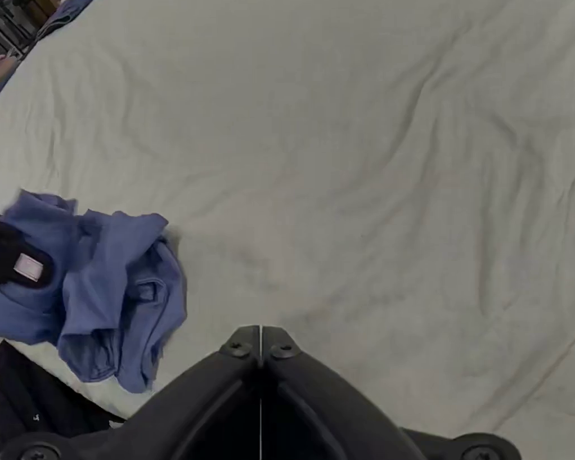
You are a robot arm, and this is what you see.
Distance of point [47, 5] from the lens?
Roughly 288.0 cm.
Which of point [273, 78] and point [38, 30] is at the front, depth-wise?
Point [273, 78].
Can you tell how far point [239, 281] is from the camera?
Roughly 27.2 cm.
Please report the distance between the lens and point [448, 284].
Roughly 22.4 cm.
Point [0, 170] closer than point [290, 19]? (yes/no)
No.
